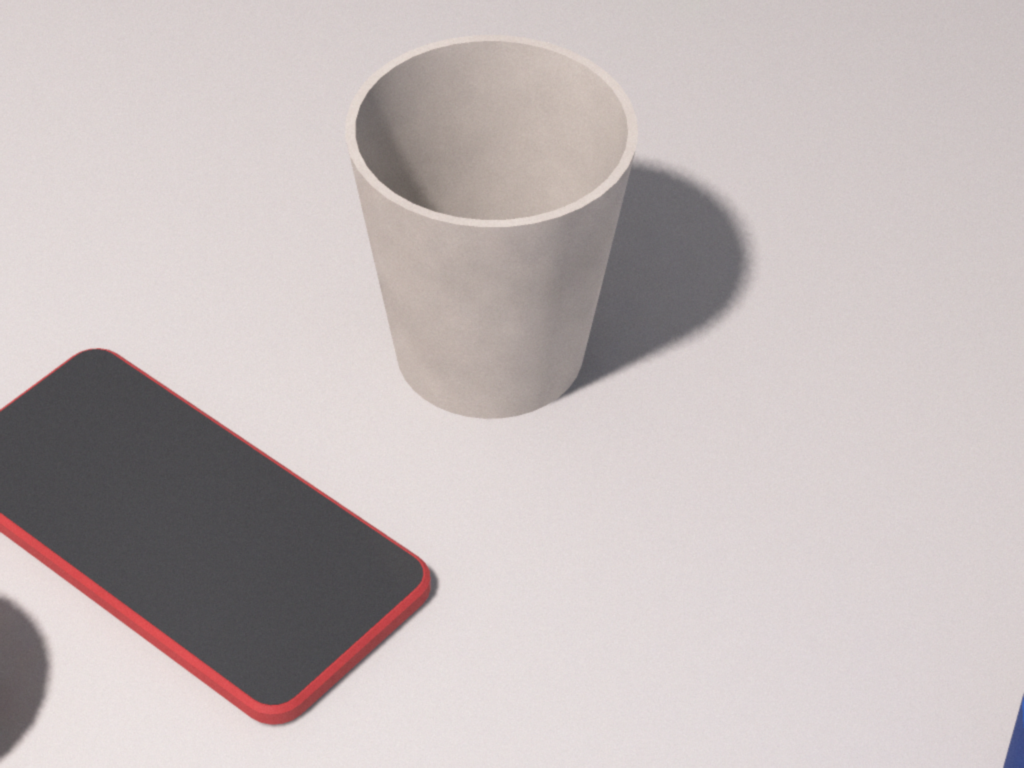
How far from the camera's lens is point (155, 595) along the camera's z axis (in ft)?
2.352

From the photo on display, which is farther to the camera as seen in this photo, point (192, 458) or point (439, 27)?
point (439, 27)

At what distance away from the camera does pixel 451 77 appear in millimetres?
763

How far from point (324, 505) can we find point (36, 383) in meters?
0.106

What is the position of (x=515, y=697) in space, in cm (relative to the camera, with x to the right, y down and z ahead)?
(0.1, 9.0, 70.4)

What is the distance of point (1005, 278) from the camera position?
0.825m

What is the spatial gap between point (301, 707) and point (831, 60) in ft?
1.134

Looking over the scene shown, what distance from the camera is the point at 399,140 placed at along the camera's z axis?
764 millimetres

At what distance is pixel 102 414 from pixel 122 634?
8.1 cm

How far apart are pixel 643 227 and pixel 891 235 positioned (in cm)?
8.5

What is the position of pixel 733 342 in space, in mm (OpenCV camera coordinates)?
(73, -14, 802)

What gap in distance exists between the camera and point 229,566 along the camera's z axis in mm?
725

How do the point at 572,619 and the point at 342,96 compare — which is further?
the point at 342,96

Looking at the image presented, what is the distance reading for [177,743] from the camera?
69.1 cm

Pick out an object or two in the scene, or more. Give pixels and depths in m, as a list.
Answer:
- phone [197, 536]: 0.733 m

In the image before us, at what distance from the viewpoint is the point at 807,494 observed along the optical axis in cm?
75.8

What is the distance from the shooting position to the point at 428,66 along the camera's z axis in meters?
0.757

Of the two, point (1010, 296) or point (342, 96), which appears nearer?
point (1010, 296)
